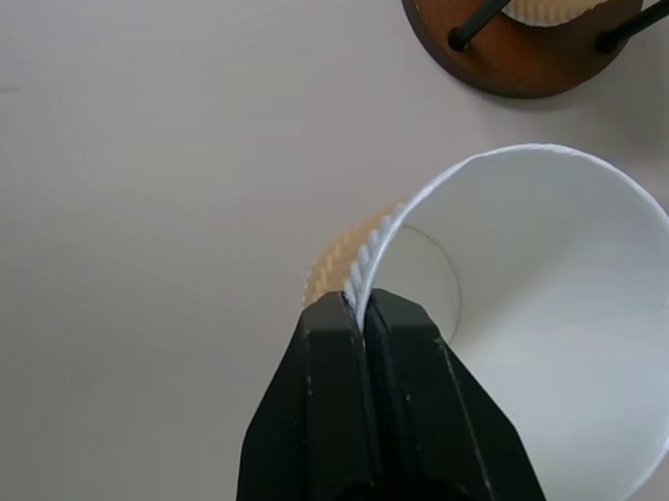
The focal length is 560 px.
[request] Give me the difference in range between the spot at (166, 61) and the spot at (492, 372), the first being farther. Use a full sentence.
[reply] Taking the spot at (492, 372) as the reference, the spot at (166, 61) is farther away by 5.5 centimeters.
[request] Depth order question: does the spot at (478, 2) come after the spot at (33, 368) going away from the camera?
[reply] Yes
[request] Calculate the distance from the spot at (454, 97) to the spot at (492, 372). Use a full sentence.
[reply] Measured point to point, the spot at (454, 97) and the spot at (492, 372) are 12.9 centimeters apart.
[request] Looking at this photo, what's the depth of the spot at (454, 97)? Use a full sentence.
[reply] Relative to the camera, the spot at (454, 97) sits at a depth of 23.9 centimeters.
